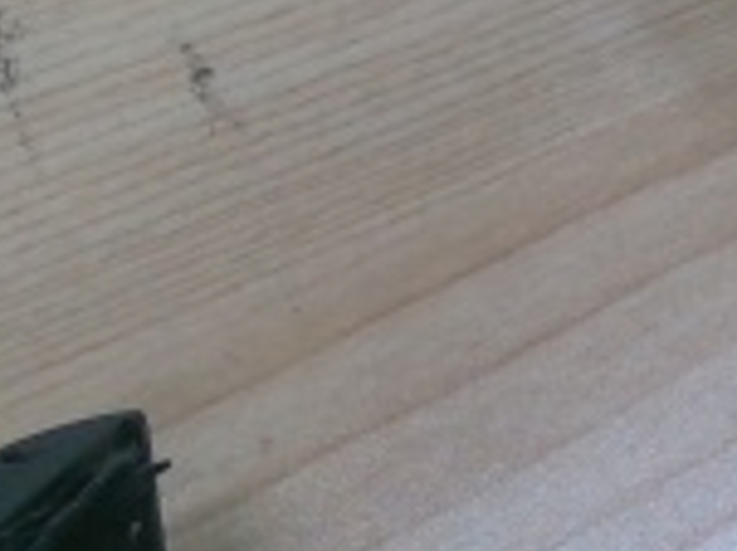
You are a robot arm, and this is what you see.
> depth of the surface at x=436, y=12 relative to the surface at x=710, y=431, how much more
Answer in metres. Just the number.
0.037
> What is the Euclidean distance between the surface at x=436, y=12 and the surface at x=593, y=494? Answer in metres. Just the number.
0.068
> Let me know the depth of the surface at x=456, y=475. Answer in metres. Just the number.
0.104
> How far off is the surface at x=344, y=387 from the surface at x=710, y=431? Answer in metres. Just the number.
0.038
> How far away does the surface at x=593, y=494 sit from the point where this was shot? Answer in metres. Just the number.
0.101
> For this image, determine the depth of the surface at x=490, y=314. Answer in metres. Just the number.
0.113
